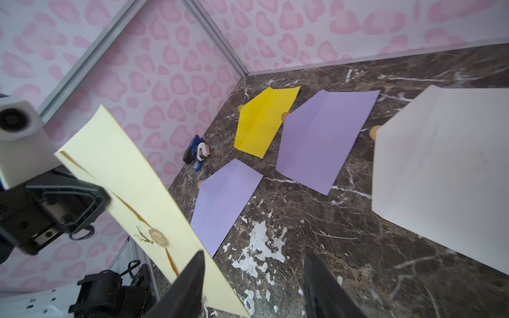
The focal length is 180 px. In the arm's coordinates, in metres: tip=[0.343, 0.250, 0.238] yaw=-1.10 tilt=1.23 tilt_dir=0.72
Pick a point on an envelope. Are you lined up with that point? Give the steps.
Envelope: at (131, 198)
Going straight down, the gripper lands at: (349, 295)
Error right in the image ≈ -0.103 m
Error up in the image ≈ 0.050 m
Image right, in the arm's axes = (cos(yaw), sin(yaw)) = (cos(-1.10), sin(-1.10)) = (0.454, -0.891)
Image up, in the arm's axes = (-sin(yaw), cos(yaw)) = (0.891, 0.454)
Move = error right · image right + error up · image up = -0.103 · (0.454, -0.891) + 0.050 · (0.891, 0.454) = (-0.002, 0.114) m
Target = tip + move = (0.343, 0.250) + (-0.002, 0.114) = (0.341, 0.364) m
Length of the move = √((-0.002)² + 0.114²) = 0.114 m
Lined up (within 0.02 m)? 0.114 ≥ 0.02, so no
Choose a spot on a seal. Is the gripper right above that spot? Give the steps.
Seal: at (159, 239)
Going straight down, the gripper lands at: (349, 295)
Error right in the image ≈ -0.107 m
Error up in the image ≈ 0.028 m
Image right, in the arm's axes = (cos(yaw), sin(yaw)) = (cos(-1.10), sin(-1.10)) = (0.454, -0.891)
Image up, in the arm's axes = (-sin(yaw), cos(yaw)) = (0.891, 0.454)
Move = error right · image right + error up · image up = -0.107 · (0.454, -0.891) + 0.028 · (0.891, 0.454) = (-0.024, 0.108) m
Target = tip + move = (0.343, 0.250) + (-0.024, 0.108) = (0.319, 0.358) m
Length of the move = √((-0.024)² + 0.108²) = 0.111 m
Lined up (within 0.02 m)? 0.111 ≥ 0.02, so no
